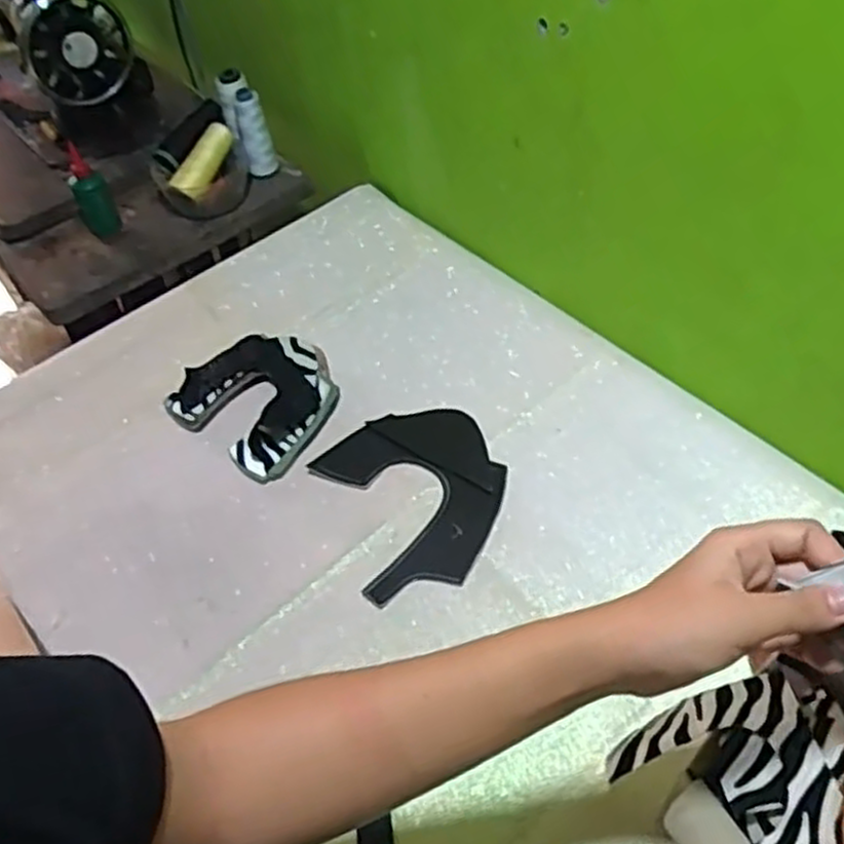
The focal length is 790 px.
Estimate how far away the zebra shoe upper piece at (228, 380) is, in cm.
81.9
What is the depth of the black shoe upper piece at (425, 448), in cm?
73.4
